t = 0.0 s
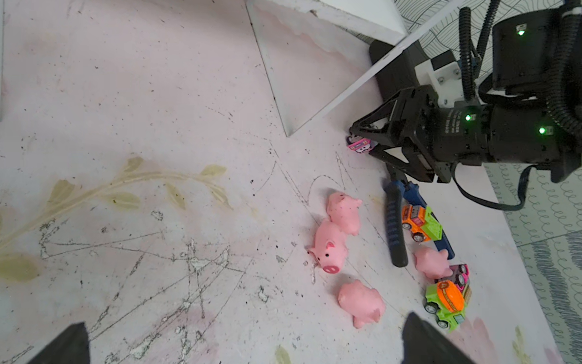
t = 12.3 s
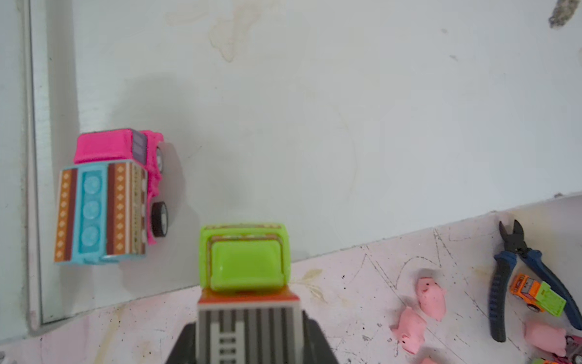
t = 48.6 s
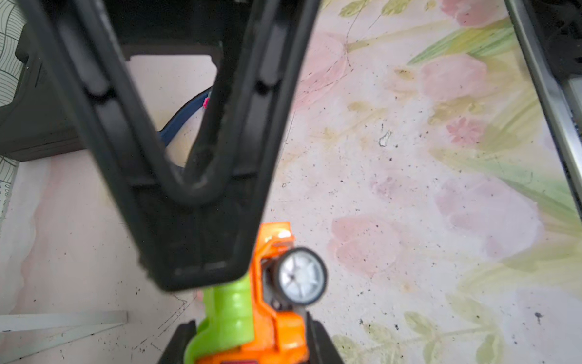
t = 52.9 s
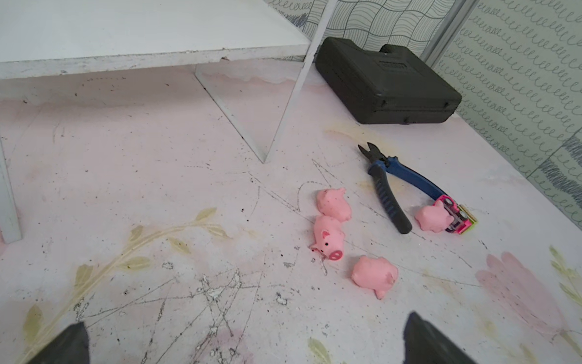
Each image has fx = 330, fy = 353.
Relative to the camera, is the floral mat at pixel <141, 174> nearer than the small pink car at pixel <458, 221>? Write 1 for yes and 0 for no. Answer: 1
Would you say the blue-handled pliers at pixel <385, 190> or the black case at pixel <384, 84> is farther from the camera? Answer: the black case
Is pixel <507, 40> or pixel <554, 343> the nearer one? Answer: pixel <554, 343>
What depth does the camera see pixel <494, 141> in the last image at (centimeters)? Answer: 80.2 cm
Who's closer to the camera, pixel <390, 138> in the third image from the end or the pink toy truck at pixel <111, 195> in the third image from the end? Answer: the pink toy truck at pixel <111, 195> in the third image from the end
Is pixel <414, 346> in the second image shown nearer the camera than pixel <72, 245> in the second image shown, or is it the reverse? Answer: pixel <72, 245> in the second image shown
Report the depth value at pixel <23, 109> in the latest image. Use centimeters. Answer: 34.5 cm
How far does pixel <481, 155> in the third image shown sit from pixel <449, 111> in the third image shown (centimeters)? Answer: 5.1 cm
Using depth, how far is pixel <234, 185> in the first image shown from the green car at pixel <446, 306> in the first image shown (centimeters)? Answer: 28.5 cm
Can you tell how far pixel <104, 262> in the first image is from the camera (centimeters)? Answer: 22.0 cm
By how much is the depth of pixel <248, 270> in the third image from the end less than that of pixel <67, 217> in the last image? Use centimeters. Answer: 19.8 cm
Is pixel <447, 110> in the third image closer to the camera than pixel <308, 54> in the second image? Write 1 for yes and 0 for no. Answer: 0
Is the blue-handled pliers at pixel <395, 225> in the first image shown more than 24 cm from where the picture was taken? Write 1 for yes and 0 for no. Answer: 1
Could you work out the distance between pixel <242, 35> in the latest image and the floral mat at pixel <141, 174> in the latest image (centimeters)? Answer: 18.3 cm
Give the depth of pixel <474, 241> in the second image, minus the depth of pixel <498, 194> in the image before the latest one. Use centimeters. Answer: 20.1 cm
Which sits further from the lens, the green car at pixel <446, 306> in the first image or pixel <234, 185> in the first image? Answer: the green car at pixel <446, 306> in the first image
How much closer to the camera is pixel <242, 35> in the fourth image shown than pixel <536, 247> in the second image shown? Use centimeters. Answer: 23.9 cm
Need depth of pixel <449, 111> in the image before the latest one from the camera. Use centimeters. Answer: 34.7 cm
